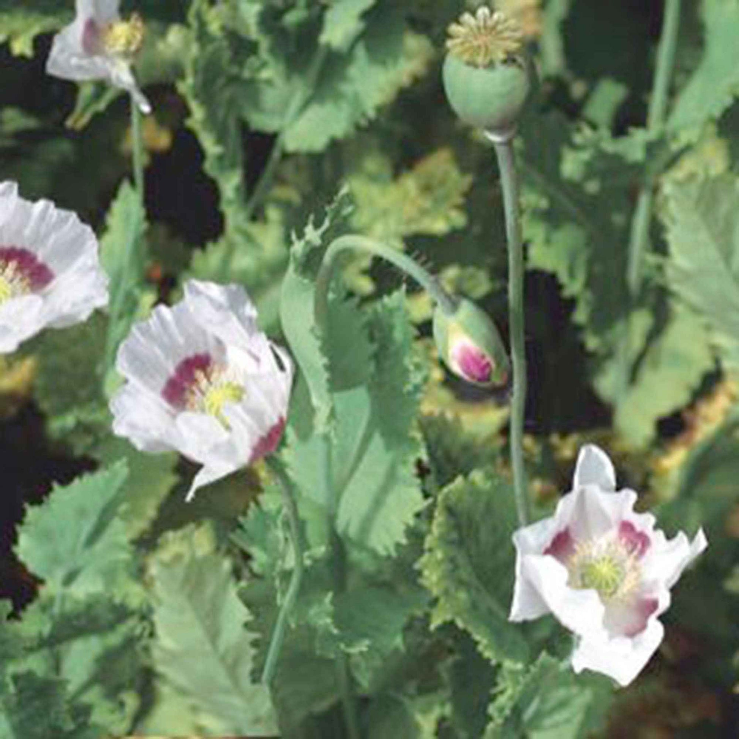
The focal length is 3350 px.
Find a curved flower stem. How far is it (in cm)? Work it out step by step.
Pixel: (514, 313)
Opposite edges: (508, 136), (523, 523)
Size in pixels = sqrt((523 - 508)**2 + (523 - 136)**2) = 387 px
Real size ~ 16.0 cm
Depth = focal length * real size / size in pixels = 3350 * 16.0 / 387 = 138.5 cm
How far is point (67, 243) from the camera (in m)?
1.481
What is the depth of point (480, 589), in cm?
152.2
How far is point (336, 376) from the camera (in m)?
1.491
